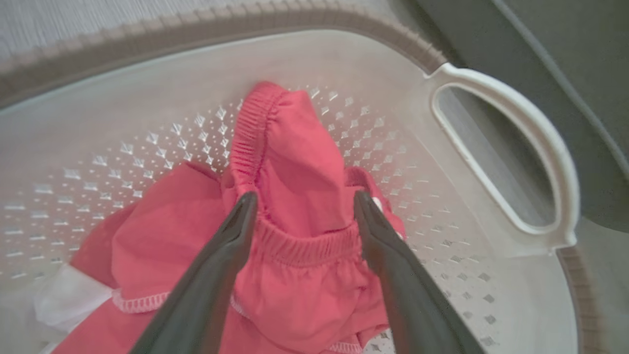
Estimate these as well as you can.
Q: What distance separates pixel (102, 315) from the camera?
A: 0.122m
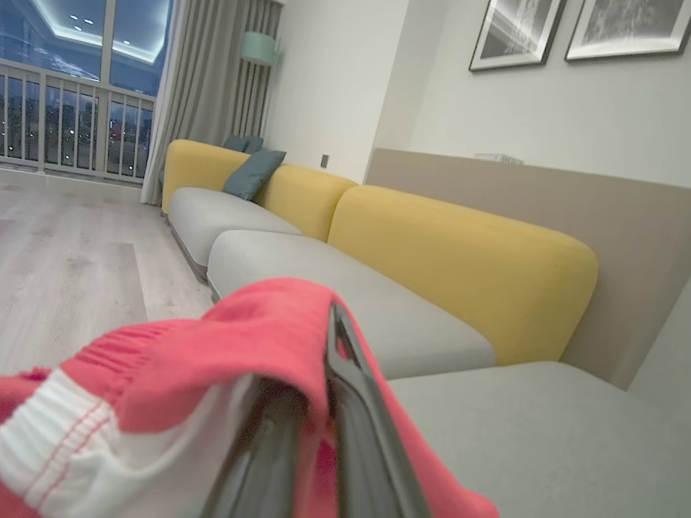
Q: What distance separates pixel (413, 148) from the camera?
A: 2.454m
